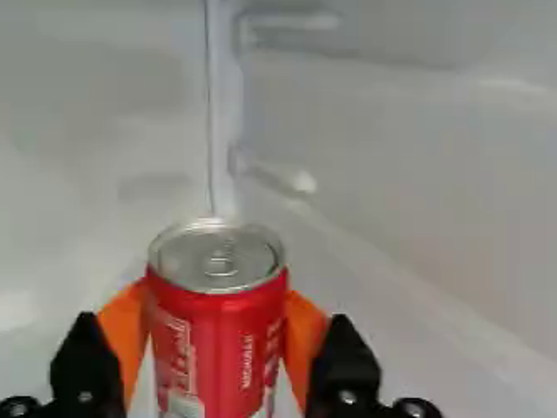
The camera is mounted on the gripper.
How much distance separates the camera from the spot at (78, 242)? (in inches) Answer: 10.4 in.
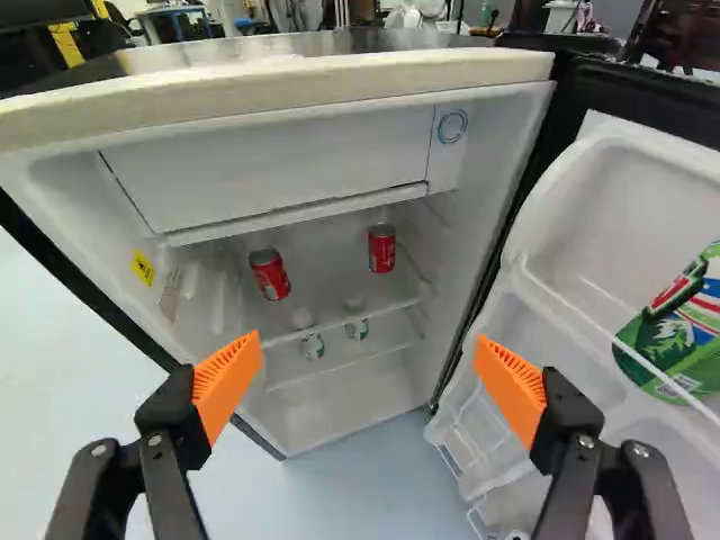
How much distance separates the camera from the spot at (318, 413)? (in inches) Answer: 30.0 in.
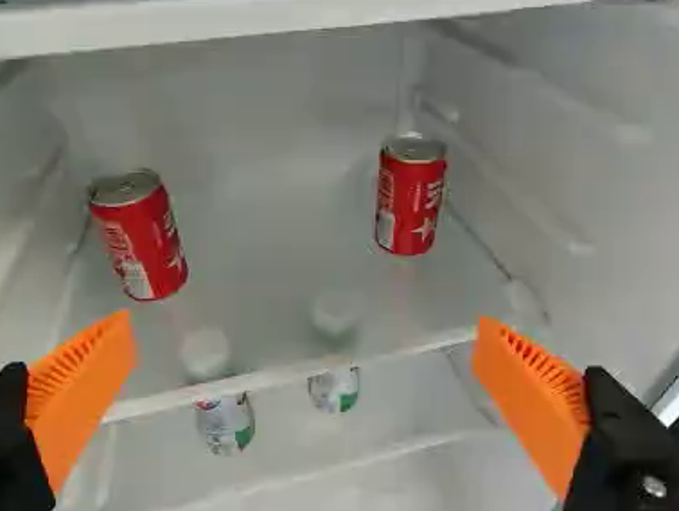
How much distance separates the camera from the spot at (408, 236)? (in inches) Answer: 15.6 in.
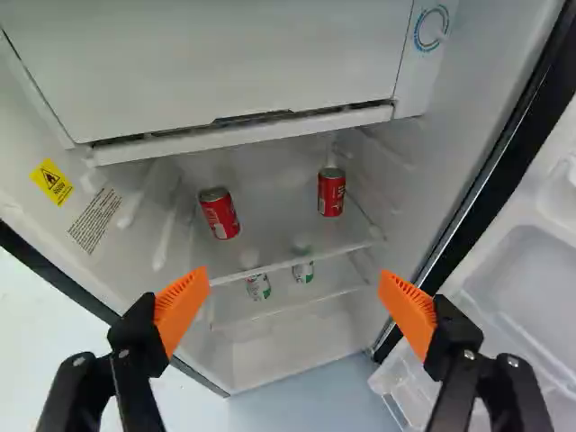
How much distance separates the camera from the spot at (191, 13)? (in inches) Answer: 6.1 in.
